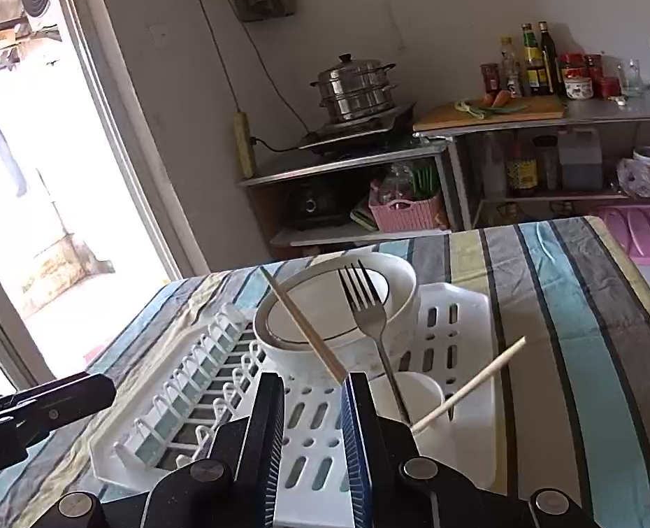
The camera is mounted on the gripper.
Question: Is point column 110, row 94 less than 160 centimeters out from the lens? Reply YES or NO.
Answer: YES

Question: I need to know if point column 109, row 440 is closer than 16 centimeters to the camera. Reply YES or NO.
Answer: NO

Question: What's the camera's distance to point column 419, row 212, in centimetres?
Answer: 127.0 centimeters

